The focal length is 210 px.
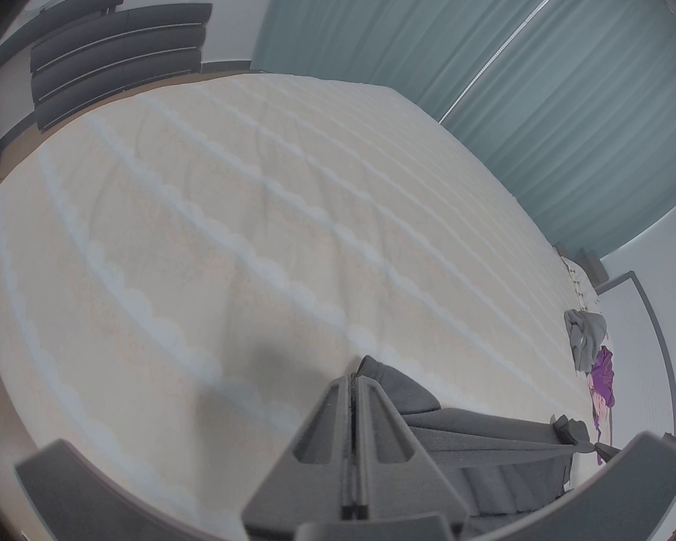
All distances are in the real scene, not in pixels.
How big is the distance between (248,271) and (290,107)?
31.0 cm

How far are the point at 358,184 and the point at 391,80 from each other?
4.636ft

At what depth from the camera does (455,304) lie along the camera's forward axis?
223 mm

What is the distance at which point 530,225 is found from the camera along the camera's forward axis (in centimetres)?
76.3

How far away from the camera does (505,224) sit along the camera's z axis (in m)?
0.498

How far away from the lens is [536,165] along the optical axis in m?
0.933

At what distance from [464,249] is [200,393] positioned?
1.152 feet

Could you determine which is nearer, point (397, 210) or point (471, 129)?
point (397, 210)

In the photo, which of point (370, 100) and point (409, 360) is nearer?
point (409, 360)

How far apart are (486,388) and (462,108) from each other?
1497 millimetres

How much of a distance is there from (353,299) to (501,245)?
42.9cm

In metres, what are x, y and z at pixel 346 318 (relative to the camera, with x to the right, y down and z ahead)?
(0.006, 0.037, 0.159)

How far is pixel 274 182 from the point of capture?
0.197m

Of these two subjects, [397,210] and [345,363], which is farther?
[397,210]

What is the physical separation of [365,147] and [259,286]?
0.294 metres

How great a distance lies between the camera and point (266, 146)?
0.728 ft

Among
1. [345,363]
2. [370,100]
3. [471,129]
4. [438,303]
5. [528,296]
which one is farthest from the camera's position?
[471,129]

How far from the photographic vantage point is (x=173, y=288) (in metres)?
0.117

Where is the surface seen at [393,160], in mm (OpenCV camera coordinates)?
(95, -194, 337)

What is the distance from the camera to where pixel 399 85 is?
105.2 cm

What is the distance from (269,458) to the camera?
0.310 ft

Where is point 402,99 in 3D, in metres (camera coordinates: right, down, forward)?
(0.282, -0.797, 0.789)

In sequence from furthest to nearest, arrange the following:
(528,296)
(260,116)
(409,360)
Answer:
(528,296)
(260,116)
(409,360)
